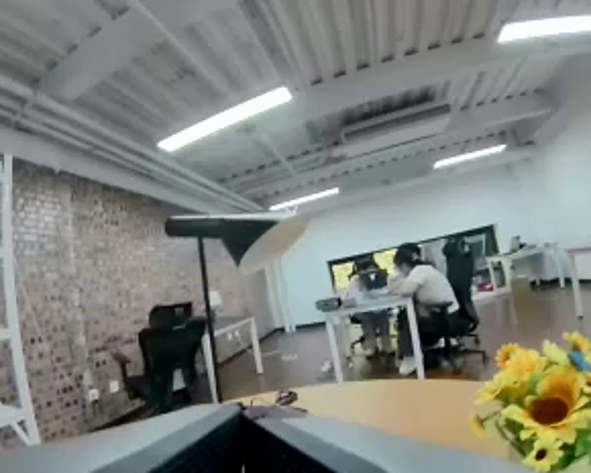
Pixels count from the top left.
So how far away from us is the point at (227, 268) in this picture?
Around 4.572 m.
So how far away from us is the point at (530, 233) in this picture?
Around 4.392 m.
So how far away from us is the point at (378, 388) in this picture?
Around 0.690 m.
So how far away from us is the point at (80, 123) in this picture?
Around 2.023 m.
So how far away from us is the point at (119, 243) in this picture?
Around 2.668 m.
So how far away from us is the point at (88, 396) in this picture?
Around 1.898 m.
